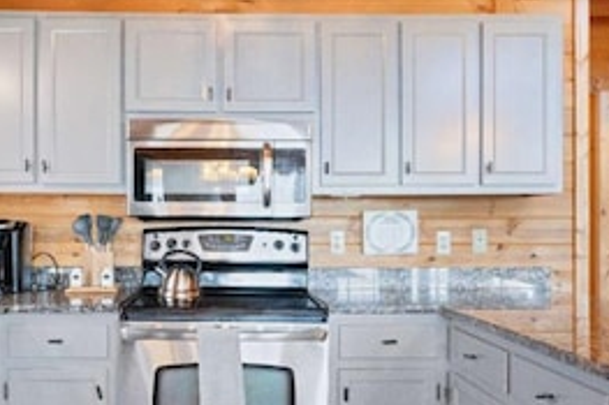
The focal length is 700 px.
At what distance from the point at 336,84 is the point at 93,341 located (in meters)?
1.48

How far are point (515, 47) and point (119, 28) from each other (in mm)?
1724

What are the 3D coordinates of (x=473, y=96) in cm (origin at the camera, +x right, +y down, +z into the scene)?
(72, -46, 317)

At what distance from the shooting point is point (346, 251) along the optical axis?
11.0 feet

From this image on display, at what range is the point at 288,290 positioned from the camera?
3.21m

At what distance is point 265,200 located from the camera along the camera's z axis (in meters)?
2.99

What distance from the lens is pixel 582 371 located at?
68.8 inches

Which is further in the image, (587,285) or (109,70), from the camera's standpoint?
(587,285)

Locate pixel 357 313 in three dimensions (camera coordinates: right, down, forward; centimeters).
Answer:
(19, 43, 274)

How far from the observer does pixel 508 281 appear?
11.3 feet

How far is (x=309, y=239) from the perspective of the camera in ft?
10.8

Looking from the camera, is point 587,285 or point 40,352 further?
point 587,285

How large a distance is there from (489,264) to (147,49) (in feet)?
6.18

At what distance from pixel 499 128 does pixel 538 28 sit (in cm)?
47

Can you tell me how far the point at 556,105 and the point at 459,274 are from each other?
0.87 meters

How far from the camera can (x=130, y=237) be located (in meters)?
3.24

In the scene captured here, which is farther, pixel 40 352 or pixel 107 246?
pixel 107 246

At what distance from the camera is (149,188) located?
9.63 feet

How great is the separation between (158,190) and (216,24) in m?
0.76

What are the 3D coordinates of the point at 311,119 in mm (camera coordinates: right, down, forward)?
(17, -358, 3066)

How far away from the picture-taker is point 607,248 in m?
4.94
